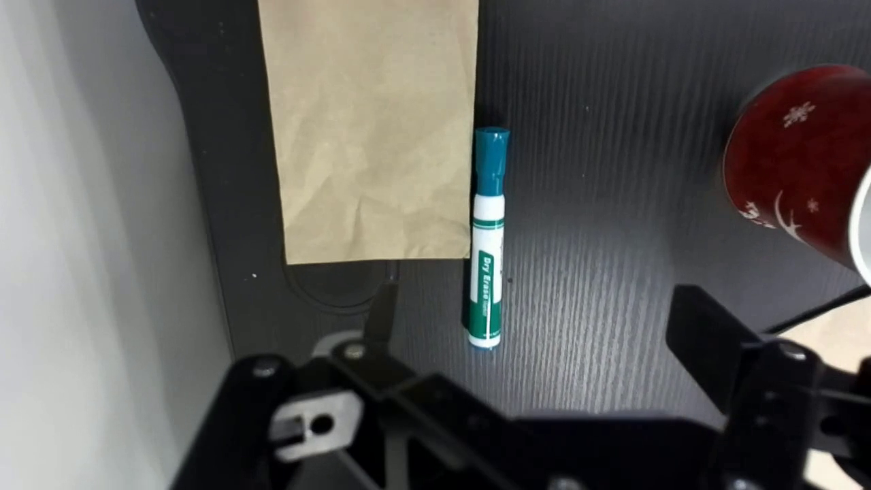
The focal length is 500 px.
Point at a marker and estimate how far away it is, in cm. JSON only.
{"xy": [491, 137], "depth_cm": 25.6}
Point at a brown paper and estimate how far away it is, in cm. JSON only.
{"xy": [370, 58], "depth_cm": 25.7}
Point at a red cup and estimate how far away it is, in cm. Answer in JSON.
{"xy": [797, 158], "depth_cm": 22.9}
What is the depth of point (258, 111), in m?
0.271
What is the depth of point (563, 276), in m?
0.308
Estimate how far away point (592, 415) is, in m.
0.349
